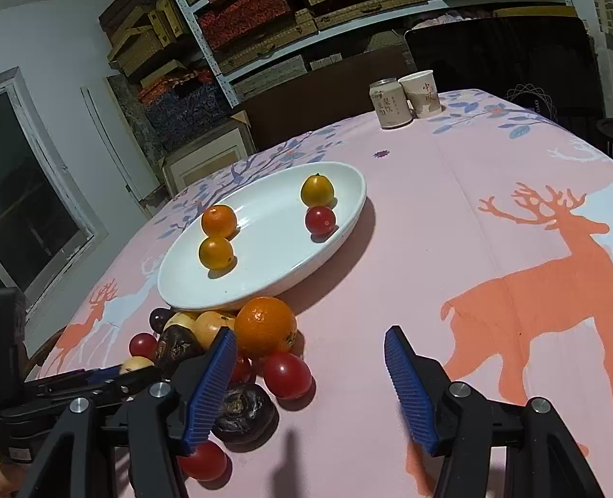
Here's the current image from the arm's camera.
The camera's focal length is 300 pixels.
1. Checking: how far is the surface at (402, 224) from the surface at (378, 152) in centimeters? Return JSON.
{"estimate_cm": 21.8}
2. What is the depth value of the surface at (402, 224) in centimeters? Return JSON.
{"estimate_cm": 26.7}
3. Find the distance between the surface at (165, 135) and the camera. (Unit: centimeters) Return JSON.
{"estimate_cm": 165.5}
